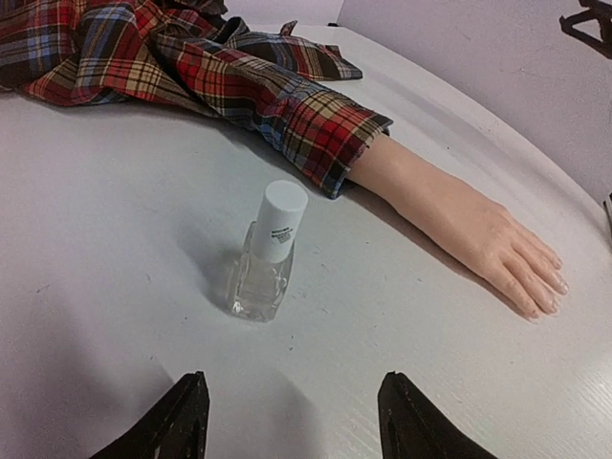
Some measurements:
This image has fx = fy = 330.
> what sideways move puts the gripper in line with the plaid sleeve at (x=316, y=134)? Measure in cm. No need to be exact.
right: 1cm
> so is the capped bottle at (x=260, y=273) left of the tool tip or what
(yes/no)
yes
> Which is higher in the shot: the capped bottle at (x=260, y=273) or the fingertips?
the capped bottle at (x=260, y=273)
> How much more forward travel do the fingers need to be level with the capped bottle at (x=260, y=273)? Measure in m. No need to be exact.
0.05m
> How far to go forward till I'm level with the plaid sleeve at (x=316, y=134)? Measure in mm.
142mm
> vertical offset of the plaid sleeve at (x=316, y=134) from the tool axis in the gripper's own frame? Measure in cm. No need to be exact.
up: 5cm
